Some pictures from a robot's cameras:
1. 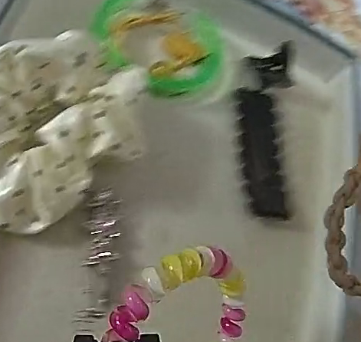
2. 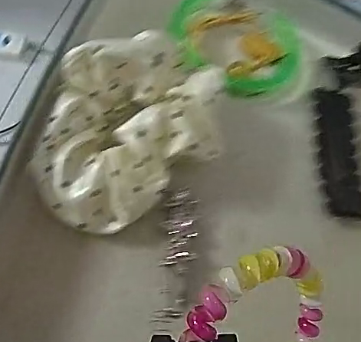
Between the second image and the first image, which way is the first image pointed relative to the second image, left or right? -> right
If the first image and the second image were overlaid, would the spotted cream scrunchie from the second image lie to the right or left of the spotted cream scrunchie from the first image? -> right
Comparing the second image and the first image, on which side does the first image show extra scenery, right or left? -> right
